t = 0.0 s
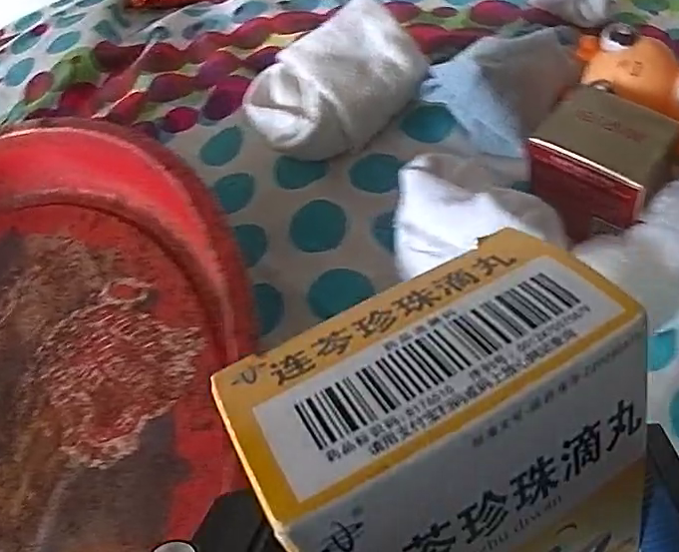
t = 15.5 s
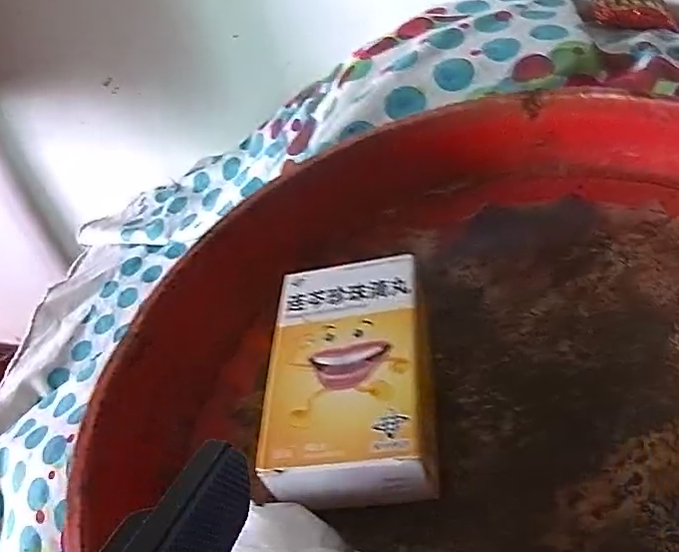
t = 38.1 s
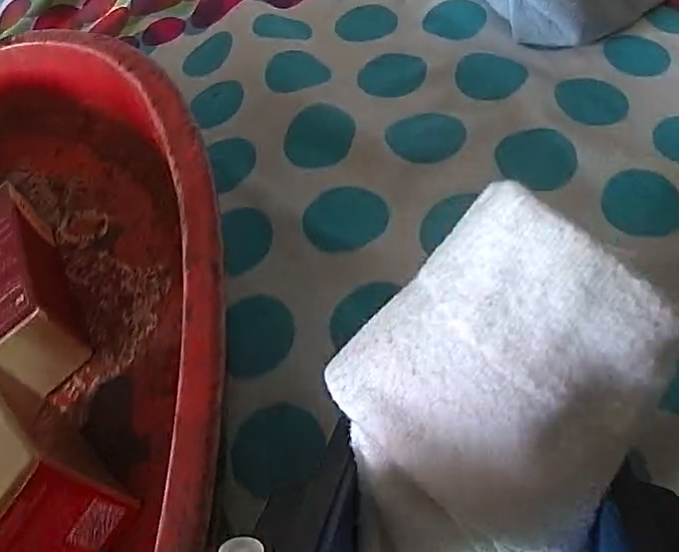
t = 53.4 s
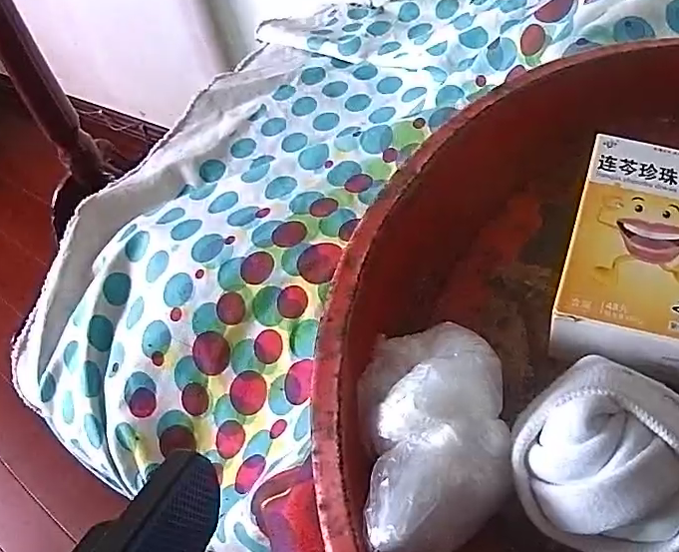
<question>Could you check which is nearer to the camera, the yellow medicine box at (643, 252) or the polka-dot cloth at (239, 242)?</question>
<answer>The yellow medicine box</answer>
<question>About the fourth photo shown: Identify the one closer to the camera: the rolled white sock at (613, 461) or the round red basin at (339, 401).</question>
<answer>The rolled white sock</answer>
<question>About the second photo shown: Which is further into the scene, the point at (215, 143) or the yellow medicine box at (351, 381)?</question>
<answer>The point at (215, 143)</answer>
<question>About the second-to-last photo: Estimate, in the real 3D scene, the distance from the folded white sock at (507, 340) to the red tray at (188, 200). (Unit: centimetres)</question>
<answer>8.5 cm</answer>
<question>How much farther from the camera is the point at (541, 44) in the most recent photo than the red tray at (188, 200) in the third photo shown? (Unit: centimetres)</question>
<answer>23.2 cm</answer>
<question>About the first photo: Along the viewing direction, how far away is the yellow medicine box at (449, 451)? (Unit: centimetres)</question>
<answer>7.0 cm</answer>
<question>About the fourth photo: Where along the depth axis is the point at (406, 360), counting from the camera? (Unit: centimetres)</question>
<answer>17.8 cm</answer>
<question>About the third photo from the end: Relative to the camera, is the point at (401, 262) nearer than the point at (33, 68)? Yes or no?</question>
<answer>Yes</answer>
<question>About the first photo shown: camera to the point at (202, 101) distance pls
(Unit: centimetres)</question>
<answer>32.6 cm</answer>
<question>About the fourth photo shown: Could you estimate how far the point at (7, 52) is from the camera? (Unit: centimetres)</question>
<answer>76.1 cm</answer>
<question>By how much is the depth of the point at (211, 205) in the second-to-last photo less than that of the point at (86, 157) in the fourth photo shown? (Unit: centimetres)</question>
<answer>81.9 cm</answer>
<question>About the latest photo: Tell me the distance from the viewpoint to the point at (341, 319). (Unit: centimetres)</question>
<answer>18.5 cm</answer>
